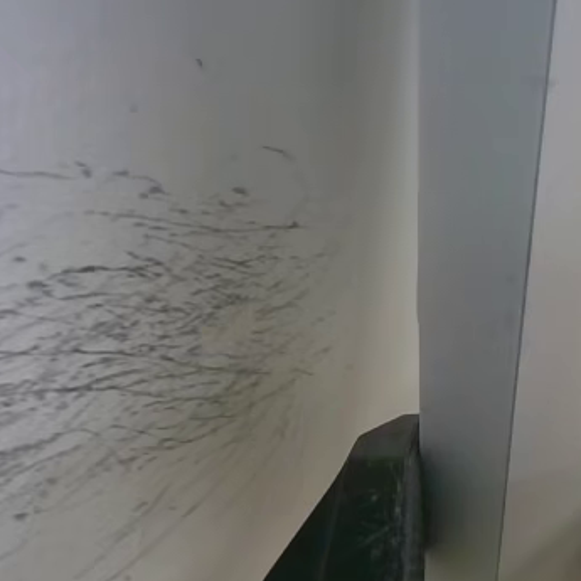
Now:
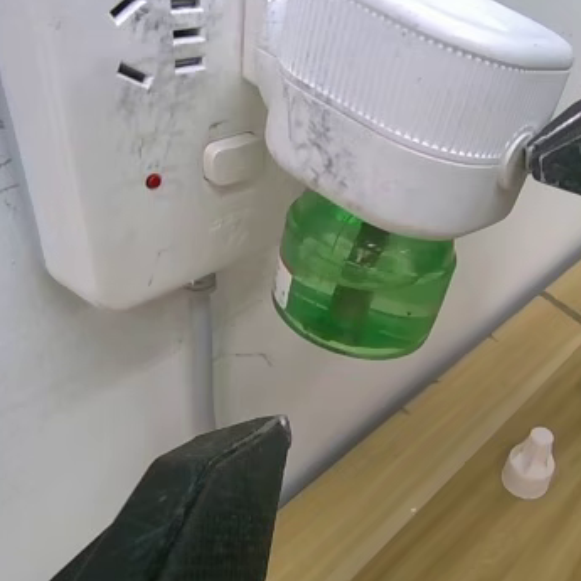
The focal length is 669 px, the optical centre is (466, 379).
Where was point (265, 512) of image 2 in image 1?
on the gripper
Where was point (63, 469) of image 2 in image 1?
out of view
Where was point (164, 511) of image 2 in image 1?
on the gripper
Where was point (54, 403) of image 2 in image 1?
out of view
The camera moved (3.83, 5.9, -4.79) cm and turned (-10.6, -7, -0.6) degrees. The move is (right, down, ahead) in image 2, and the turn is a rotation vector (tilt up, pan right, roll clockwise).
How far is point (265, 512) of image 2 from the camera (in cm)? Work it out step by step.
In image 1: it moves with the camera, so can't triangulate
Depth by eye ≈ 9.1 cm
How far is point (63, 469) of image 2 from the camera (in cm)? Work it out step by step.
In image 1: out of view, so can't triangulate
Depth by eye ≈ 21.0 cm
